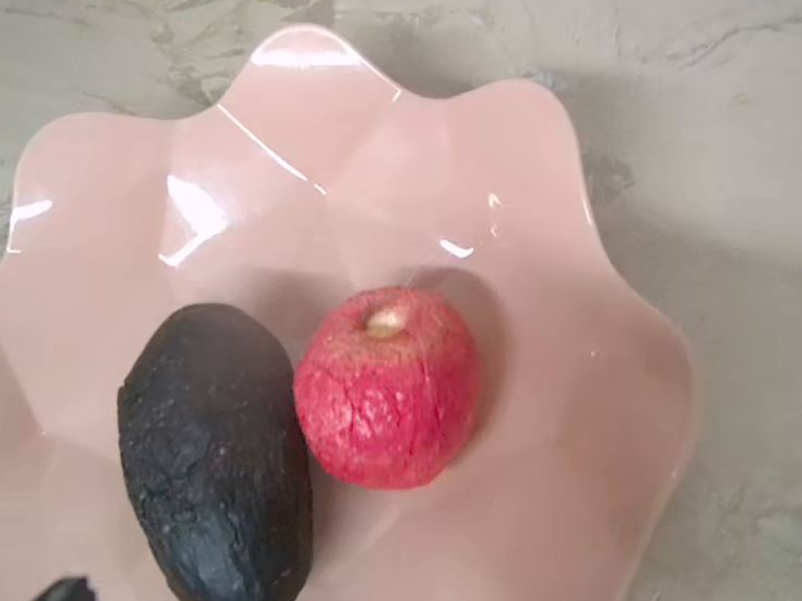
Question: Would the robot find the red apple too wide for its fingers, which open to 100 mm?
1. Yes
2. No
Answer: 2

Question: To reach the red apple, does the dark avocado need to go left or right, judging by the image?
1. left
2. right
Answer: 2

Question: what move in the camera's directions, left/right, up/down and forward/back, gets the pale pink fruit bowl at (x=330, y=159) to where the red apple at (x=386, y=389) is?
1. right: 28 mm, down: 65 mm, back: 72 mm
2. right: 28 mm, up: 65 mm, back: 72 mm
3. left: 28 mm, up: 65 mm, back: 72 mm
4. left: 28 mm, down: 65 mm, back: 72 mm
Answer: 1

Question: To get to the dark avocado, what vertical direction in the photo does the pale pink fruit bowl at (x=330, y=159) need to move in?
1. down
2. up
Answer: 1

